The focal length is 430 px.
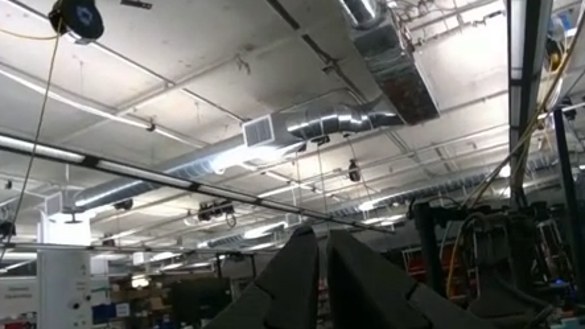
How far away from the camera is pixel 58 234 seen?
14.641 ft

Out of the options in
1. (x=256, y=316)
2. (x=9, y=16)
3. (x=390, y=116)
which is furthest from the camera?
(x=390, y=116)

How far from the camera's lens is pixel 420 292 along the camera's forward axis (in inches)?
2.82

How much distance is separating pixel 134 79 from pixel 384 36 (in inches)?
68.54

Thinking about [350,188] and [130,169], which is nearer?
[130,169]

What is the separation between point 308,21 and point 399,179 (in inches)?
105.17

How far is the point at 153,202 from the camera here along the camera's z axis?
4744 mm

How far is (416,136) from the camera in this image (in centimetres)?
451.4

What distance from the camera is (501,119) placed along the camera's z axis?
4385 millimetres

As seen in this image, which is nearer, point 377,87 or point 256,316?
point 256,316

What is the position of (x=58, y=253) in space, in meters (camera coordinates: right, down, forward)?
(-2.398, 0.907, 4.297)

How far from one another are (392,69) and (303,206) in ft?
8.039

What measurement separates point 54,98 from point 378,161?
3.350 m

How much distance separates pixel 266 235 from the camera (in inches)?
187.71

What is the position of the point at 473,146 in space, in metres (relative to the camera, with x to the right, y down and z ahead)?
(2.047, -0.209, 4.874)

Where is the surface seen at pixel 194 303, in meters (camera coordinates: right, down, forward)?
(-0.997, 1.415, 4.311)

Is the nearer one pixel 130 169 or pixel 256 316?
pixel 256 316

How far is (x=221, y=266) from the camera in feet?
15.217

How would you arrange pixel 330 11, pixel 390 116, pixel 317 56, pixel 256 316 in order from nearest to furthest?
pixel 256 316 → pixel 330 11 → pixel 317 56 → pixel 390 116

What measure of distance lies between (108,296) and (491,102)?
14.220 ft

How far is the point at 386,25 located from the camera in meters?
2.409

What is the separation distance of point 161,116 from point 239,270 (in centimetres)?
196.7

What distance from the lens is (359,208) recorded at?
4.878 m
